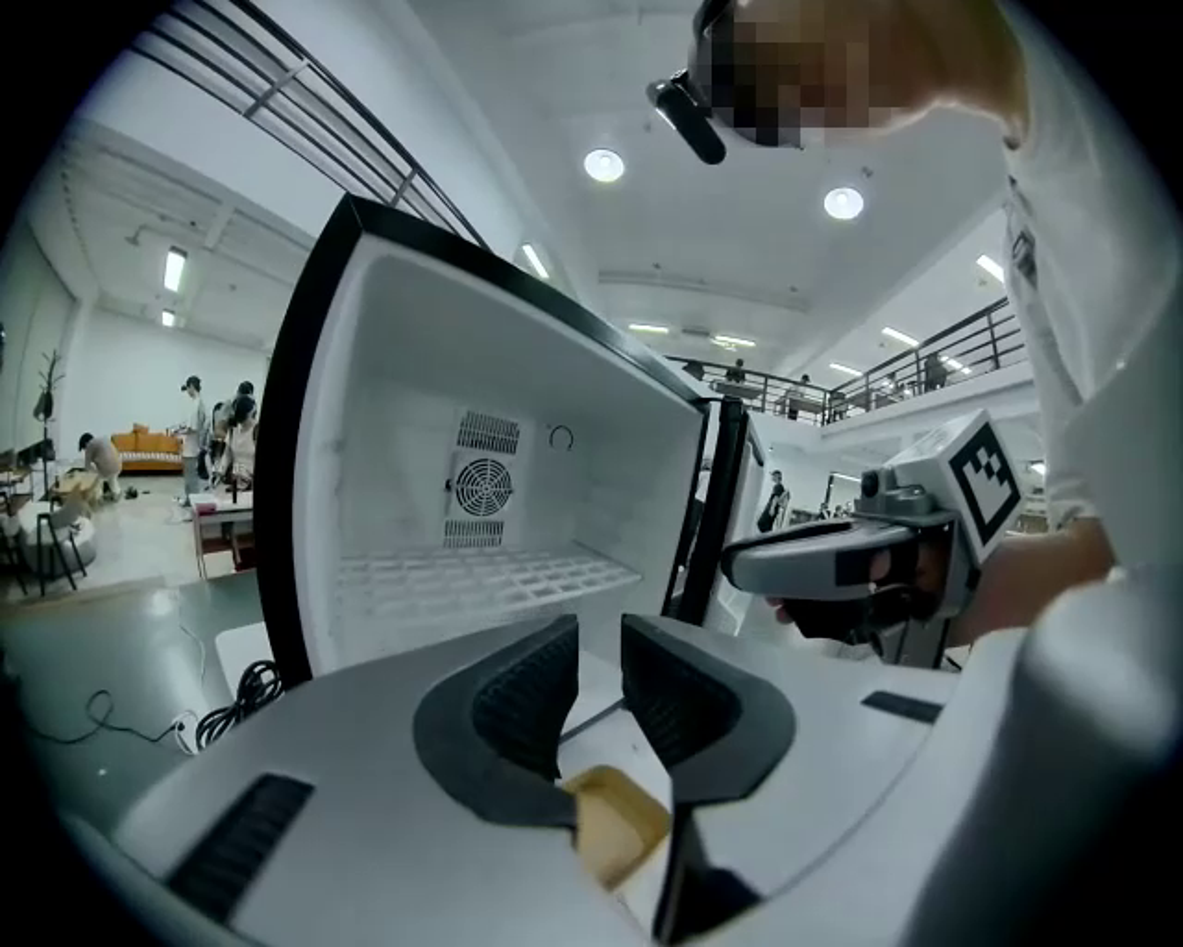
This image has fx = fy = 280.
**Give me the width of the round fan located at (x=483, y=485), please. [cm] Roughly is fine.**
I'd put it at 8 cm.

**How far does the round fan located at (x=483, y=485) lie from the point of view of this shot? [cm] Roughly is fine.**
I'd estimate 36 cm.

